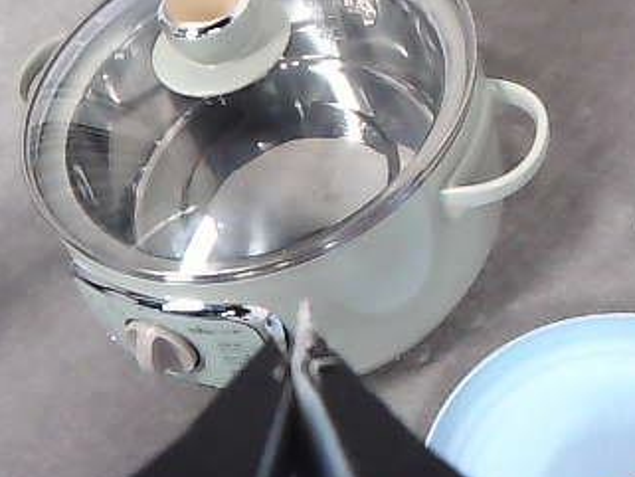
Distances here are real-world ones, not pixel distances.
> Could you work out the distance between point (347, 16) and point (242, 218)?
14.0cm
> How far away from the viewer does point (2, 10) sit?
76.5cm
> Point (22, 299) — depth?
58.3cm
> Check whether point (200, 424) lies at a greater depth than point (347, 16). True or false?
false
